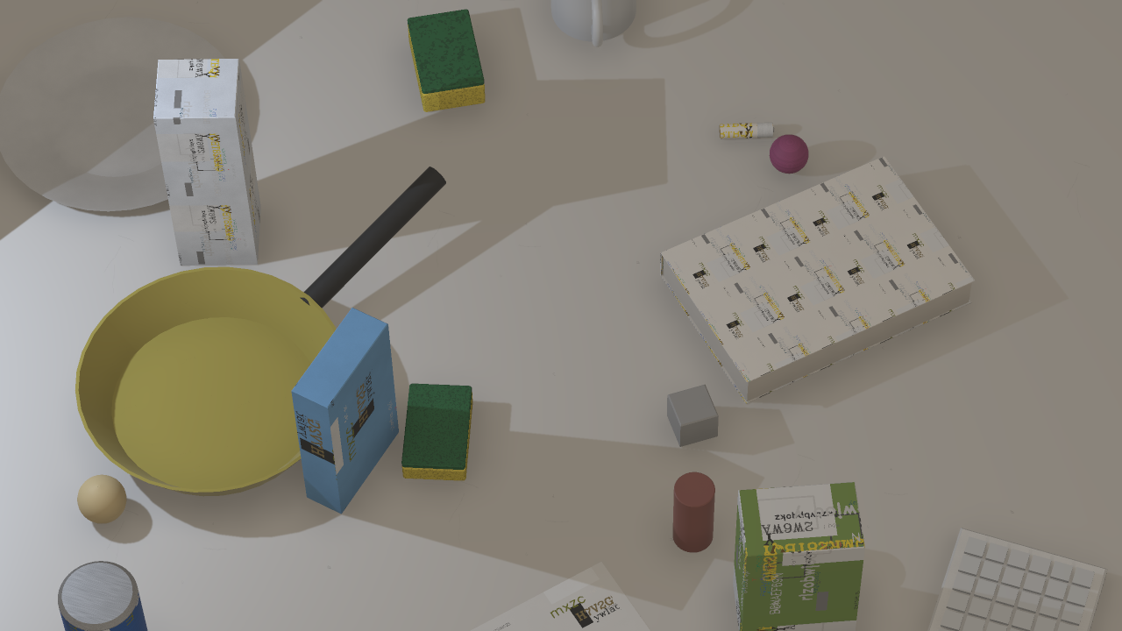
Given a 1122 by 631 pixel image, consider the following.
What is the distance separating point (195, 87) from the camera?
9.565 feet

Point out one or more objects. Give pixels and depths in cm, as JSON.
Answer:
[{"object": "battery", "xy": [746, 131], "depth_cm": 314.1}, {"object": "ball", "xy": [789, 153], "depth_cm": 309.9}]

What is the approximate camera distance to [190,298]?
302.7 cm

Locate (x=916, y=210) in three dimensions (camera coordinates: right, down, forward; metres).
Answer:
(0.325, -0.096, 3.057)

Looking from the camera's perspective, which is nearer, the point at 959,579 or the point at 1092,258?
the point at 959,579

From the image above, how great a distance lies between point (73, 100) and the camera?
3.184m

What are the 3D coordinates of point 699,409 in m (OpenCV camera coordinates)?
(0.122, 0.083, 2.936)

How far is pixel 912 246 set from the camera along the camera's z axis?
9.953ft

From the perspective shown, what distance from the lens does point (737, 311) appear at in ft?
9.827

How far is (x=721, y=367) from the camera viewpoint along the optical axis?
300.3cm

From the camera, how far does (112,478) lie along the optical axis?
2902 mm

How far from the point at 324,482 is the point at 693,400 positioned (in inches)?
13.09

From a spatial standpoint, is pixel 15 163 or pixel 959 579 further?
pixel 15 163

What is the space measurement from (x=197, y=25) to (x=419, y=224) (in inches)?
12.90

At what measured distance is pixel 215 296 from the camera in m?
3.029

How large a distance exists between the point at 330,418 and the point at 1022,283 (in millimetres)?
674

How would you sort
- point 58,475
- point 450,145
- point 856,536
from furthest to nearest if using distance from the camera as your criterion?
point 450,145, point 58,475, point 856,536

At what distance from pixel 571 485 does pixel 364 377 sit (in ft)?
0.742
